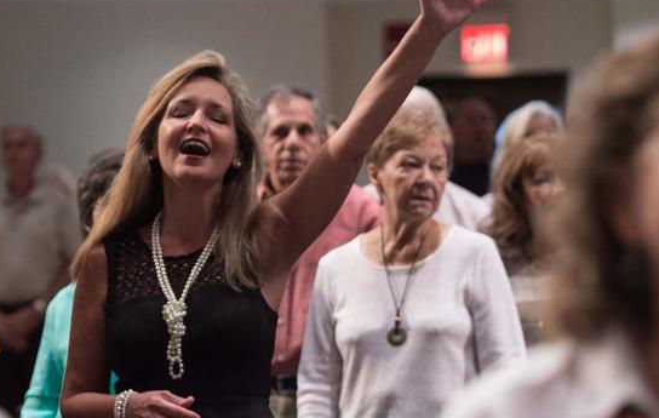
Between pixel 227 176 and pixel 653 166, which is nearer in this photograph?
pixel 653 166

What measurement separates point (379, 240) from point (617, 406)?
7.32 feet

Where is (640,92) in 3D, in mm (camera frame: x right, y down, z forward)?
(286, -107, 1354)

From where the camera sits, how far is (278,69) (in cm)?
882

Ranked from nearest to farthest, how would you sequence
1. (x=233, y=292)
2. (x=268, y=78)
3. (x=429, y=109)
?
1. (x=233, y=292)
2. (x=429, y=109)
3. (x=268, y=78)

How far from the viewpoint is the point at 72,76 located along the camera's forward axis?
29.4ft

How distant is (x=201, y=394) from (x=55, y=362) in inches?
35.6

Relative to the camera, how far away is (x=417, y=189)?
3.42 meters

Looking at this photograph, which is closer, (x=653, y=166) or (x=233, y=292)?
(x=653, y=166)

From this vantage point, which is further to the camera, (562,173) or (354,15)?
(354,15)

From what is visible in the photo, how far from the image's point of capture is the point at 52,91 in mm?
8983

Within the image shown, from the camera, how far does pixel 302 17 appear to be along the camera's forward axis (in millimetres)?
8841

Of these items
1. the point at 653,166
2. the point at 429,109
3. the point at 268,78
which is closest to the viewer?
the point at 653,166

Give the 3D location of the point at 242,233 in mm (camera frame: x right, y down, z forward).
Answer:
(-162, 45, 2726)

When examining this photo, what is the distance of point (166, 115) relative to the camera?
2830 millimetres

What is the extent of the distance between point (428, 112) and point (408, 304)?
21.1 inches

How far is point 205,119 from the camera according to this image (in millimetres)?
2790

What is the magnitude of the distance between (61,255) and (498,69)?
3.45 m

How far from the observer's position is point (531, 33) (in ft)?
29.5

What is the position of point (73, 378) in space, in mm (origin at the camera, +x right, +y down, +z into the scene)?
(-489, 324, 2780)

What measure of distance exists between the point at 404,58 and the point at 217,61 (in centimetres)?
50

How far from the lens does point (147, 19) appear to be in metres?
8.89

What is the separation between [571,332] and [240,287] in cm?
134
